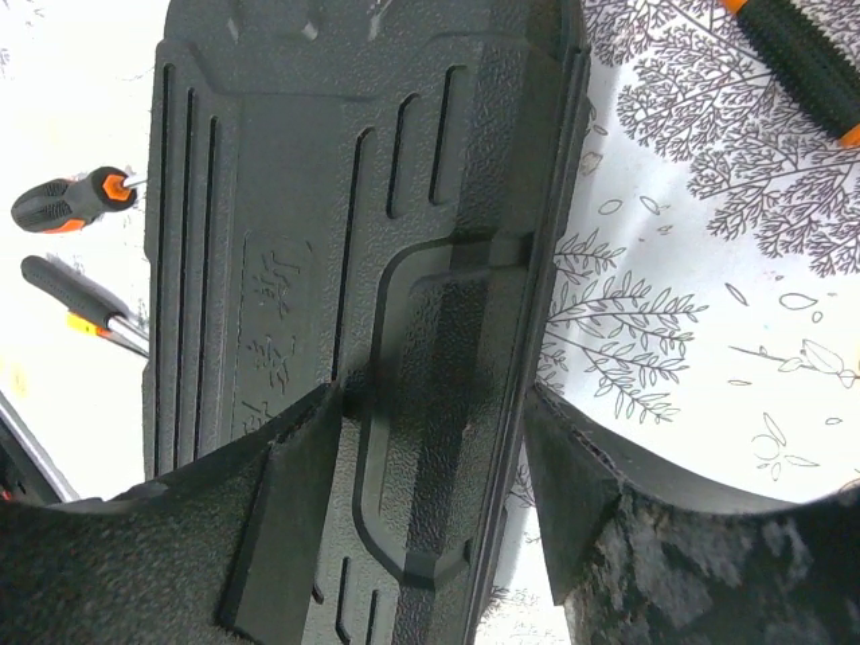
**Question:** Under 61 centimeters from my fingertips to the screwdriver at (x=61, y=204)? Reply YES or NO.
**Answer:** YES

